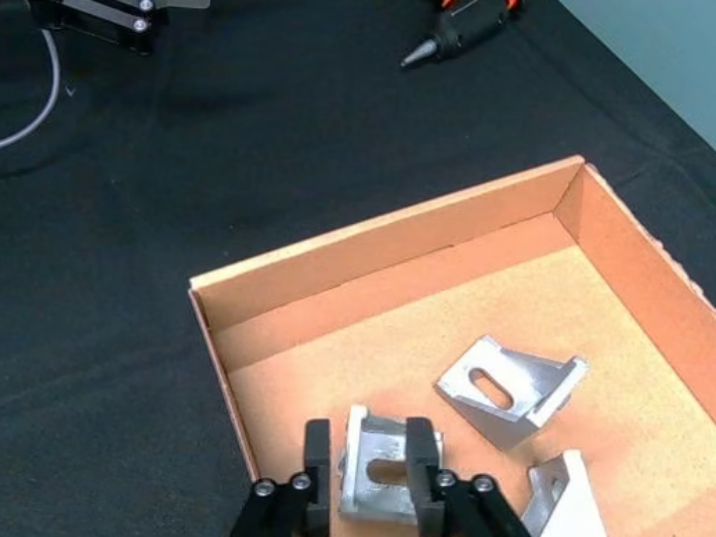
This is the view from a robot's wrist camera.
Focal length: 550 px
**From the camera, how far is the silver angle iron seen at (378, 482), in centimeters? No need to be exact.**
approx. 20 cm

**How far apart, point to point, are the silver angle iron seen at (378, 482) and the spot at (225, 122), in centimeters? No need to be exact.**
approx. 22 cm

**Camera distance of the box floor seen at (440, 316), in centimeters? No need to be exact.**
approx. 27 cm

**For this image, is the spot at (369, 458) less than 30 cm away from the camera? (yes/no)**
yes

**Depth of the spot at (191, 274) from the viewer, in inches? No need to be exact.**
approx. 10 in

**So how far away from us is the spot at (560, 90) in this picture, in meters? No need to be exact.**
approx. 0.36 m

